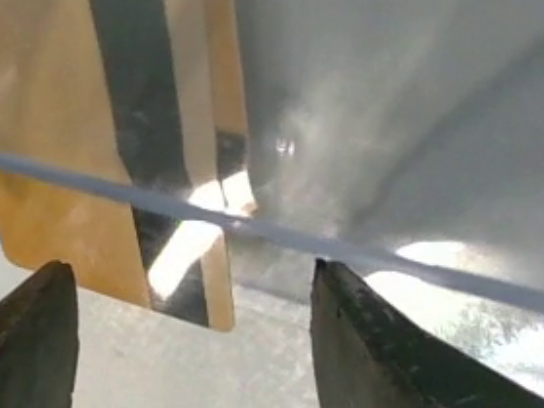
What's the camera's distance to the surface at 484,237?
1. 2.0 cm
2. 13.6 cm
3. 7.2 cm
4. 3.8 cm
2
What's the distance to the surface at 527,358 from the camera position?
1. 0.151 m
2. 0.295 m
1
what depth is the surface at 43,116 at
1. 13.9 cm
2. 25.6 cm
1
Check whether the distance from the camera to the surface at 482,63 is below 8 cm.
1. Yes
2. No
2
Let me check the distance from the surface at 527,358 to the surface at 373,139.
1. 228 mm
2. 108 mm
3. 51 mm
3
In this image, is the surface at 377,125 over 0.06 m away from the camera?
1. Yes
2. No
1
